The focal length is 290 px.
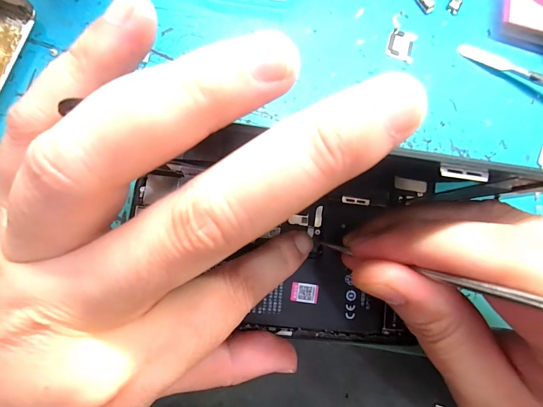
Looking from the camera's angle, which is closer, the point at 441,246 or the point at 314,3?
the point at 441,246

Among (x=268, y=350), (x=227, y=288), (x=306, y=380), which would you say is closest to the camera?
(x=227, y=288)

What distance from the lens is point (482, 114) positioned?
0.16 m

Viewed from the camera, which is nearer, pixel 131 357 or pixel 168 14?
pixel 131 357

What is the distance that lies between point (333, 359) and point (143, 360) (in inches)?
3.89

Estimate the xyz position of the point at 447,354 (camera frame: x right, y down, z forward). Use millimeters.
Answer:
(55, 47, 91)

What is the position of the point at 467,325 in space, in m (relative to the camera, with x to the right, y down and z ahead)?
(0.059, 0.037, 0.088)

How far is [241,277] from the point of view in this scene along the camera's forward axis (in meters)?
0.10

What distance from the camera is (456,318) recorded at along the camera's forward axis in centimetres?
8.8

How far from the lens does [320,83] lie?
153 mm

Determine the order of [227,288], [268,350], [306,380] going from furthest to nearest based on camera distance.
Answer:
[306,380], [268,350], [227,288]

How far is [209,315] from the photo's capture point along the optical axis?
8.8cm

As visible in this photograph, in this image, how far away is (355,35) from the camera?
15.9 cm

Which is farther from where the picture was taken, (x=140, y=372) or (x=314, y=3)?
(x=314, y=3)

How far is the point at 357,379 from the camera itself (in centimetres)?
14.1

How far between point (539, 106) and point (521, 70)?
2.5 cm

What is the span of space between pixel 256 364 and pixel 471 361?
0.07m

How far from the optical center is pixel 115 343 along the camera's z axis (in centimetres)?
7.1

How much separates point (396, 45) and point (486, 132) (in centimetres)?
7.0

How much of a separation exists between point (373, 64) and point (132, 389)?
174 millimetres

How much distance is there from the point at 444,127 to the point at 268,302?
0.432 ft

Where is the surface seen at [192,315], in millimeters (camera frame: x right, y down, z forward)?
(-23, 33, 85)

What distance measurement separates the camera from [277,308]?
0.13 meters
